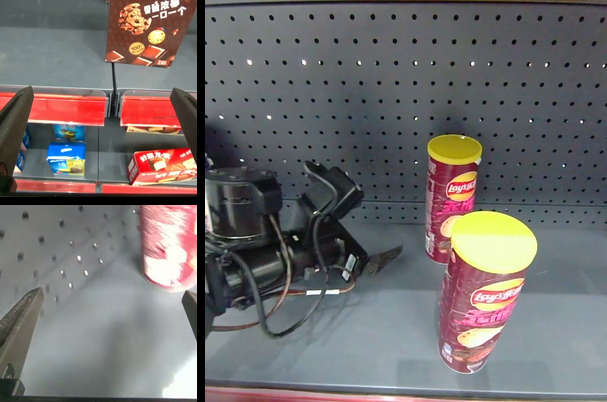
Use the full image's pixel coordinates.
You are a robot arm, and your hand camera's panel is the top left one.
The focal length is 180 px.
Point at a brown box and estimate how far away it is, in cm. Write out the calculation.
Position in the image: (149, 30)
Endpoints: (107, 28), (184, 33)
Size in pixels = sqrt((184 - 107)^2 + (33 - 28)^2) = 77 px
Real size ≈ 8.7 cm
Distance = focal length * real size / size in pixels = 180 * 8.7 / 77 = 20.3 cm
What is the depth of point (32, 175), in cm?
54.3
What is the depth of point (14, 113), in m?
0.096
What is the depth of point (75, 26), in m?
0.315
